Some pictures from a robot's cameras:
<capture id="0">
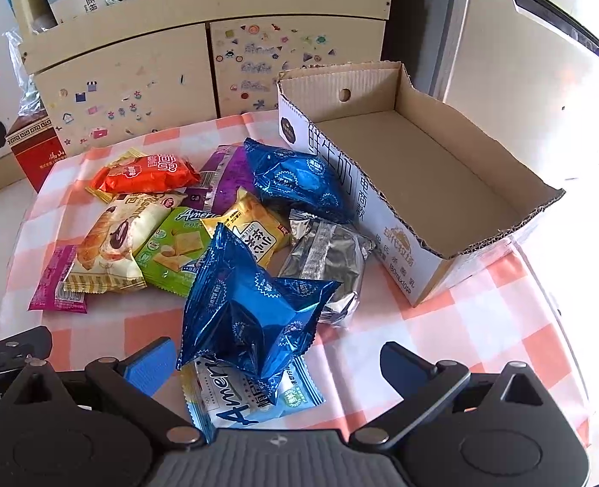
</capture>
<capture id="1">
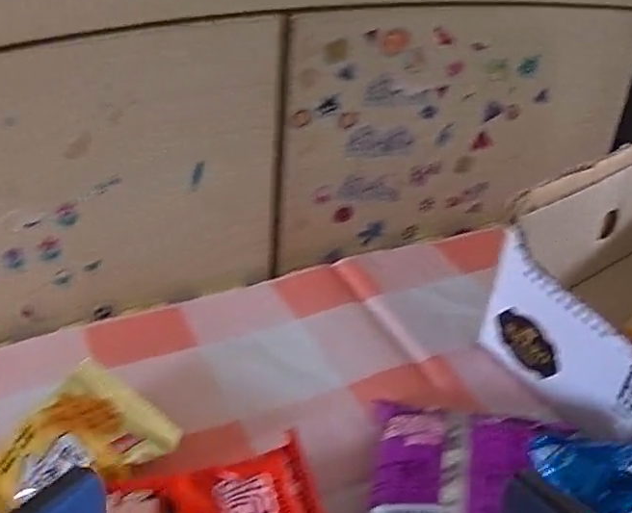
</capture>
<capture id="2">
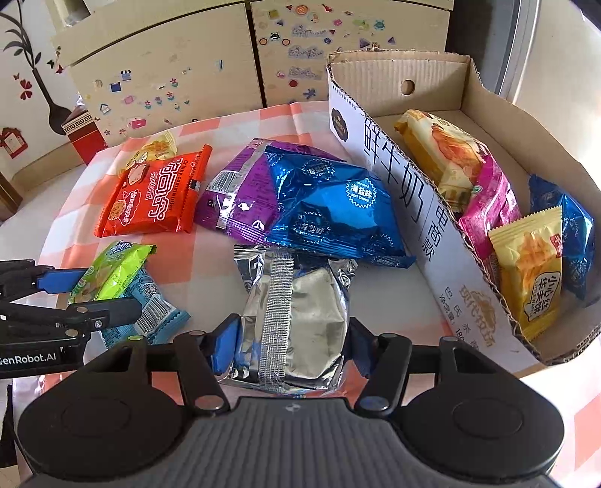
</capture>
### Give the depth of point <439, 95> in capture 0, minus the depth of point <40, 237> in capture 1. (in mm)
88

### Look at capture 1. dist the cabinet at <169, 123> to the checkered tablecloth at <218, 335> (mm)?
113

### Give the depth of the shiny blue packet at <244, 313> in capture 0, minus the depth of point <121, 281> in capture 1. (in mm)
-212

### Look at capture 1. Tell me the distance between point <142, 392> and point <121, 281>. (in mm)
72

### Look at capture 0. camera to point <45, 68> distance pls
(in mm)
291

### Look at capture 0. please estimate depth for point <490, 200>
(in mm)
322

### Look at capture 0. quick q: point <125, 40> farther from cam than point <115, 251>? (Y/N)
Y.

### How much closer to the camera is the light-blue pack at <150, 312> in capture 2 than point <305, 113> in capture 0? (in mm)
218

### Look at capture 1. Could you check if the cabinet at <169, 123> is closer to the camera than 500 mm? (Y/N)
Y.

